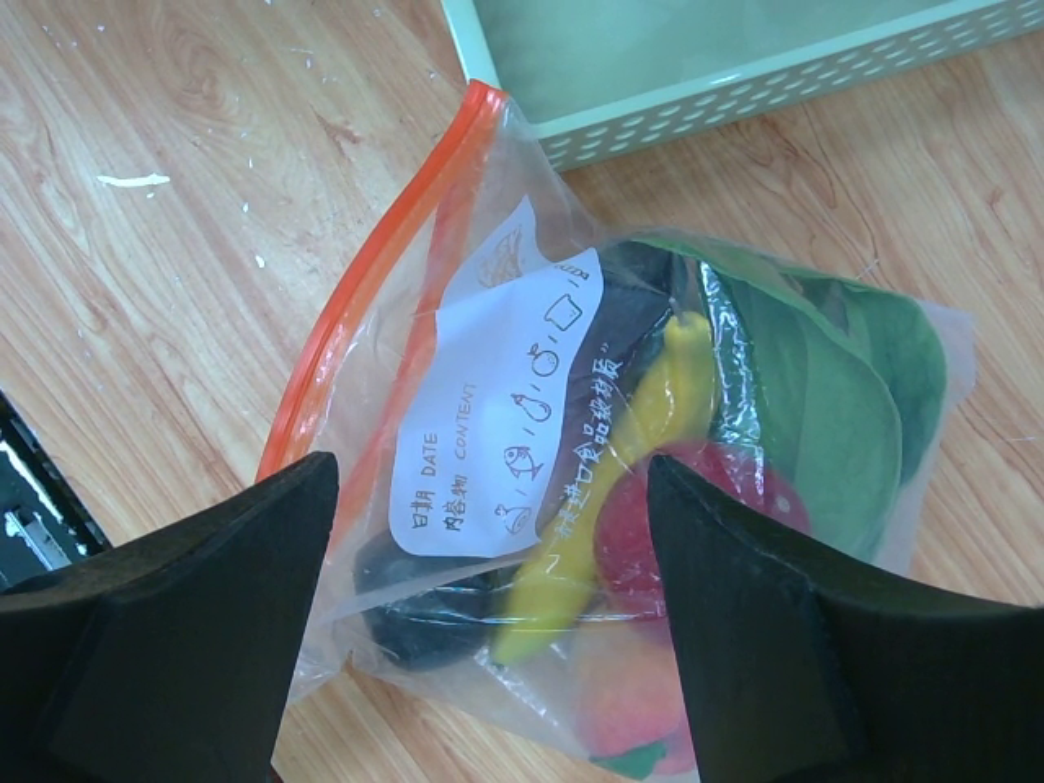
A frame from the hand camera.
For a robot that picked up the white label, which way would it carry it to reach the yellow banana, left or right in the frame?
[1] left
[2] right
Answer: [2]
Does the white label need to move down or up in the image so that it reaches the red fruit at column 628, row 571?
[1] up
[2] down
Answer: [2]
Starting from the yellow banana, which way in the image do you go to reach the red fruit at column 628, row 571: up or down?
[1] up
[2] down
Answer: [2]
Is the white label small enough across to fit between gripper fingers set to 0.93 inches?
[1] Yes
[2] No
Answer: [2]
